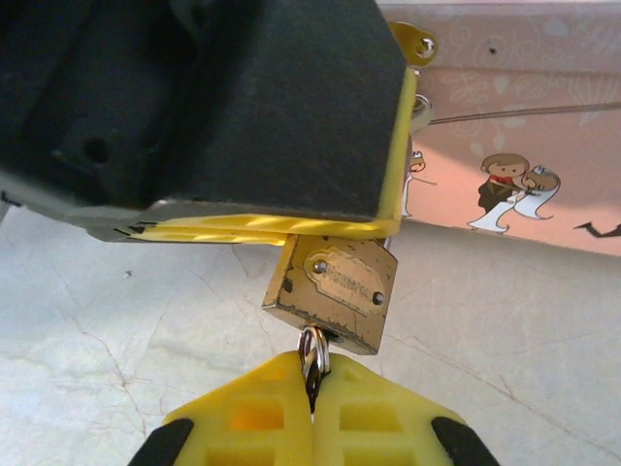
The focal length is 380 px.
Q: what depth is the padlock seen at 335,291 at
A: 8.7 centimeters.
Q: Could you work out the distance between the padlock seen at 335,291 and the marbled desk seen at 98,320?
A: 13.8 centimeters.
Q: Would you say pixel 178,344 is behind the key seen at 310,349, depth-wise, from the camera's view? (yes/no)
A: Yes.
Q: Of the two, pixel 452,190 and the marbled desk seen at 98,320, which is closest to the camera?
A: Pixel 452,190.
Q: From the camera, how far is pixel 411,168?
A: 13.7 centimeters.
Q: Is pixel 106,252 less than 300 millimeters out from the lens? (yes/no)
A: Yes.
